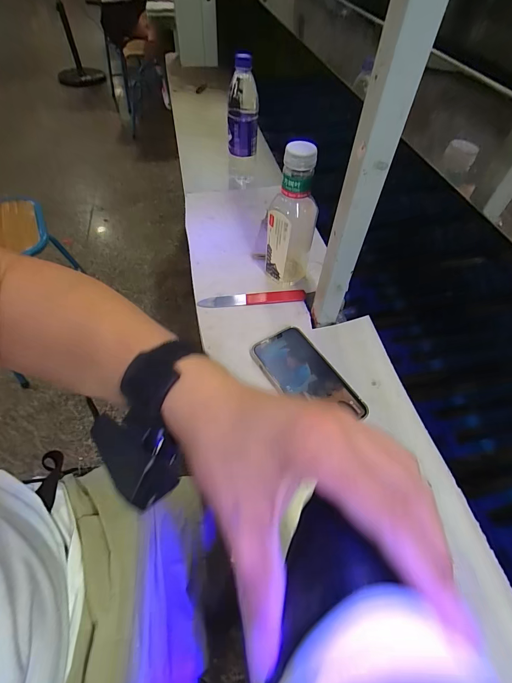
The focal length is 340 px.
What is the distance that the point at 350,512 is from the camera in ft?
0.460

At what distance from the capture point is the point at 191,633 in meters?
0.407

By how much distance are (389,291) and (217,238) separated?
0.347 m

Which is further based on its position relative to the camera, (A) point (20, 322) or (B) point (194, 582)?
(B) point (194, 582)

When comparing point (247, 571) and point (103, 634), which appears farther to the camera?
point (103, 634)

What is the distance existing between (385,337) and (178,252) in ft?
4.338

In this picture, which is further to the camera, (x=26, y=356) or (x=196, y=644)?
(x=196, y=644)

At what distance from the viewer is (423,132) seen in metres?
0.364

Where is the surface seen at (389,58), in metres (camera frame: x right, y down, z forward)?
(0.103, -0.218, 0.253)

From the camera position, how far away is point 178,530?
449 mm

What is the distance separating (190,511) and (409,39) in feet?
1.782

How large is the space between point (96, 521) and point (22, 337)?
10.43 inches

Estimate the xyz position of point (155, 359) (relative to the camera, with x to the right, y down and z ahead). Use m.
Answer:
(-0.064, 0.011, 0.215)

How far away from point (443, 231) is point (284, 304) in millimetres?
447

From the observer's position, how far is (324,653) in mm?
120

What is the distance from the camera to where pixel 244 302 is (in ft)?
1.740

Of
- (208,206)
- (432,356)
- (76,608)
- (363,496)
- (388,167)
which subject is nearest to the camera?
(363,496)

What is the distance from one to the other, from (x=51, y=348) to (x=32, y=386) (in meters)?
1.165

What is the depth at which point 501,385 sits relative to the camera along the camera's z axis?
1.761 feet

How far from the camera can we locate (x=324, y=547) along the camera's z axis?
155 millimetres

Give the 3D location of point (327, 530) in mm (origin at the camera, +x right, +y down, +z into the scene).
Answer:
(34, 89, 160)

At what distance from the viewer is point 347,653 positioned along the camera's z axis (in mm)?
117

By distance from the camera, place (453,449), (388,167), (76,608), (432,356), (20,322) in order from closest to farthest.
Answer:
1. (20,322)
2. (388,167)
3. (76,608)
4. (453,449)
5. (432,356)
